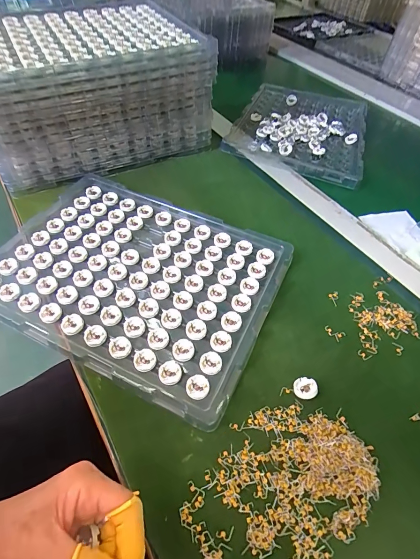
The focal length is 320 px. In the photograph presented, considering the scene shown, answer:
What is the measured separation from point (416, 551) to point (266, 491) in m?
0.122

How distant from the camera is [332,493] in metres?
0.271

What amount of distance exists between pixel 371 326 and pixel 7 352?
4.566 feet

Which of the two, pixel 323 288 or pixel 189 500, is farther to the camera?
pixel 323 288

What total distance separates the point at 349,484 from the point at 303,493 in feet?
0.132

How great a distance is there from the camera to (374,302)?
39.5 cm

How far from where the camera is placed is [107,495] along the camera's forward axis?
0.217 metres

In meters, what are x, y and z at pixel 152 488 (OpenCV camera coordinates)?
(-0.050, 0.182, 0.276)

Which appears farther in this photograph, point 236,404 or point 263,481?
point 236,404

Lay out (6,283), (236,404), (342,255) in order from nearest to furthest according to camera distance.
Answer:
(236,404) → (6,283) → (342,255)

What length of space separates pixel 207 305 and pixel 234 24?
0.845m

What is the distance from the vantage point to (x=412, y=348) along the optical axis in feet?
1.175

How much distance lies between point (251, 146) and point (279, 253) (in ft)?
0.842

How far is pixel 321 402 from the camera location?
1.051 feet

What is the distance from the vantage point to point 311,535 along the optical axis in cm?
25.6

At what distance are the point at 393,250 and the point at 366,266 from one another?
0.194 feet

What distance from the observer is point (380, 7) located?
4.049 ft

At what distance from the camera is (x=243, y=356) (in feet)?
1.097

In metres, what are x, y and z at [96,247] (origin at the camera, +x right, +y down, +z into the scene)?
(-0.152, -0.043, 0.425)

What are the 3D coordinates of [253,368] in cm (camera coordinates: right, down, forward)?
(4.7, 9.6, 34.0)

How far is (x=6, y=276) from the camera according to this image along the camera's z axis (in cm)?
39.3

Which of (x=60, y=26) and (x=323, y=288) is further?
(x=60, y=26)

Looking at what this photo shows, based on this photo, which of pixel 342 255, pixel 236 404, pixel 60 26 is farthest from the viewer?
pixel 60 26
